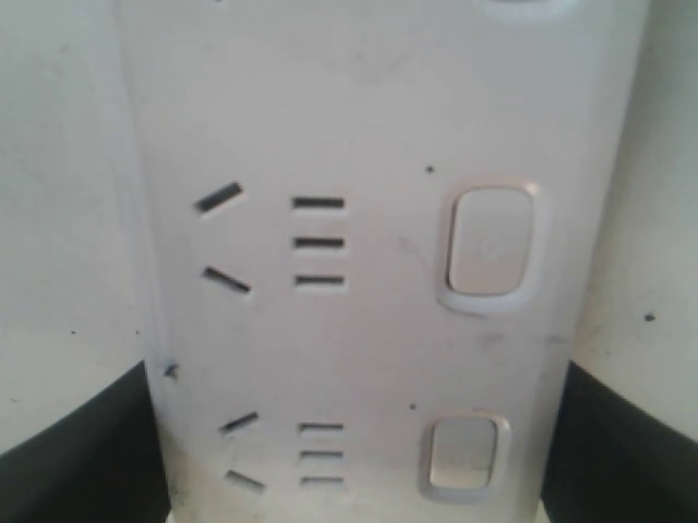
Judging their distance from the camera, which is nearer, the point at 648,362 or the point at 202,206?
the point at 202,206

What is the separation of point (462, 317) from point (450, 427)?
0.76 inches

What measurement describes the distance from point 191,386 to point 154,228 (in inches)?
0.99

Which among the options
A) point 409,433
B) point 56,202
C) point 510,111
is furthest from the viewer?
point 56,202

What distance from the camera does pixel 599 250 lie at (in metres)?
0.11

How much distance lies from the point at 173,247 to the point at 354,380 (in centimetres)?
3.1

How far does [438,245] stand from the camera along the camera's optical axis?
67mm

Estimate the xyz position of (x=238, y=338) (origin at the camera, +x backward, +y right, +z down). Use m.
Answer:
(-0.074, -0.015, 0.014)

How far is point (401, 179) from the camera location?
6.4cm

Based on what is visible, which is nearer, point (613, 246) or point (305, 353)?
point (305, 353)

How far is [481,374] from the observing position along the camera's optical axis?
2.99 inches

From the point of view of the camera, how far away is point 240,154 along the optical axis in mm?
63

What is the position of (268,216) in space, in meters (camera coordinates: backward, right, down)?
(-0.066, -0.010, -0.003)

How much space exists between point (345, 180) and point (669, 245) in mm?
76

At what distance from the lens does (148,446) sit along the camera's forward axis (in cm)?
8.3

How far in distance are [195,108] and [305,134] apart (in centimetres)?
1.3

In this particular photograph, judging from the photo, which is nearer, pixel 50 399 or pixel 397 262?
pixel 397 262

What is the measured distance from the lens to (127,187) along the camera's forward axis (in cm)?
6.6

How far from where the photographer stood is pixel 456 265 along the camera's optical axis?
6.9 centimetres

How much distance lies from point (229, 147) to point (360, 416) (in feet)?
0.14

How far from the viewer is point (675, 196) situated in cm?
10.1

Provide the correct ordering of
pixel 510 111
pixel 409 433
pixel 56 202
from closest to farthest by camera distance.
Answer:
pixel 510 111
pixel 409 433
pixel 56 202

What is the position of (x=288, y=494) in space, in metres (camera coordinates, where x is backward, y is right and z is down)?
(-0.086, -0.009, 0.041)
